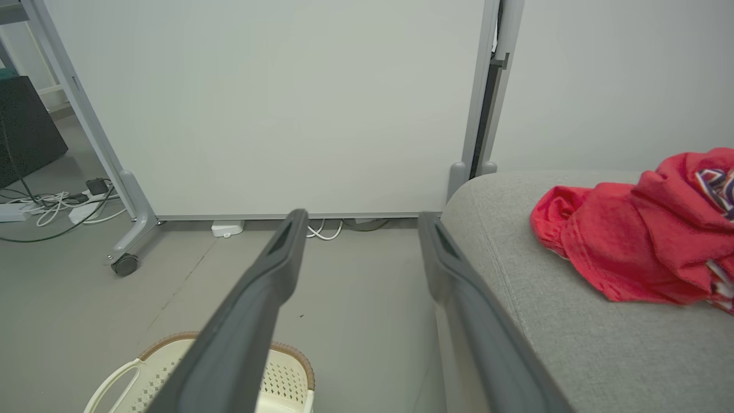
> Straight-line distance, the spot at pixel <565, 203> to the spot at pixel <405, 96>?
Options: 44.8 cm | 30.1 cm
44.8 cm
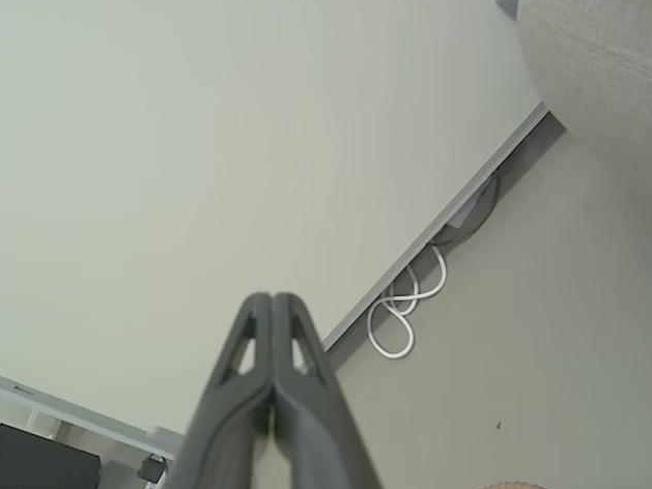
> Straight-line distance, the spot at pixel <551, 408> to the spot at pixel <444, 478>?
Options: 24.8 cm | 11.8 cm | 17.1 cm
17.1 cm
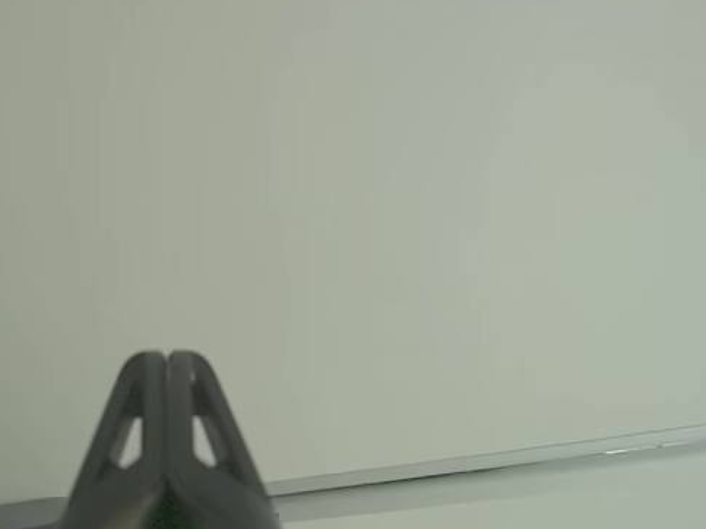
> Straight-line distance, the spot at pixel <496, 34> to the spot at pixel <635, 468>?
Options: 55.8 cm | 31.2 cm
55.8 cm
